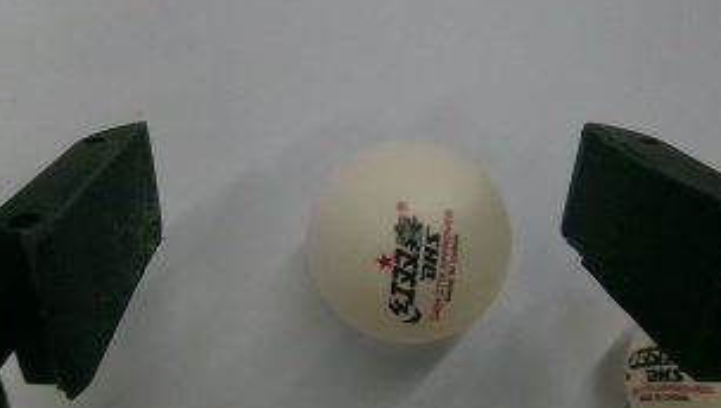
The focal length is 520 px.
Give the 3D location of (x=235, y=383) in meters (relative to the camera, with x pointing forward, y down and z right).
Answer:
(0.106, 0.037, -0.026)

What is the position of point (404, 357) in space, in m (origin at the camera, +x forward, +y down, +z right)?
(0.115, 0.034, 0.009)

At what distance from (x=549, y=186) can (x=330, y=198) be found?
0.071 meters

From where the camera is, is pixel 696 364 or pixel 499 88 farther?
pixel 499 88

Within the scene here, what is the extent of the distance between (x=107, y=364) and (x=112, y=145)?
47mm

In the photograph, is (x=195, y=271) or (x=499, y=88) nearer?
(x=195, y=271)

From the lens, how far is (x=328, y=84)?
13.4 cm

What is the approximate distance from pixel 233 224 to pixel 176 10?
0.061 meters

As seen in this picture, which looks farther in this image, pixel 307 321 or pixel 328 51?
pixel 328 51

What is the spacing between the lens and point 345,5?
0.144 metres

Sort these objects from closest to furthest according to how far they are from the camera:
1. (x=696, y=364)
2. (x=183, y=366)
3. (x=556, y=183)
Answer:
(x=696, y=364), (x=183, y=366), (x=556, y=183)

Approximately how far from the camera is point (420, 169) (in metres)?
0.087

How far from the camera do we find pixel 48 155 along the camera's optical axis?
11.4 centimetres

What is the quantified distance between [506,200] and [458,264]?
0.054 metres

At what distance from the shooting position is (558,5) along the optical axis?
0.521 feet

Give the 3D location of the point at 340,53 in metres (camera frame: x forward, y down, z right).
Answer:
(0.138, -0.040, -0.006)

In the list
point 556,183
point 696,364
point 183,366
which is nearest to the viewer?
point 696,364

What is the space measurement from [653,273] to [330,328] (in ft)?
0.206

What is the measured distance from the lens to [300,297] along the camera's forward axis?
114 millimetres

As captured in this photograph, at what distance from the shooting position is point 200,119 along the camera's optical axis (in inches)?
4.87

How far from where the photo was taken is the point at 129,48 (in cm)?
12.7

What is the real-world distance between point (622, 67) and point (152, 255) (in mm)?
140

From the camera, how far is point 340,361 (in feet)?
0.366
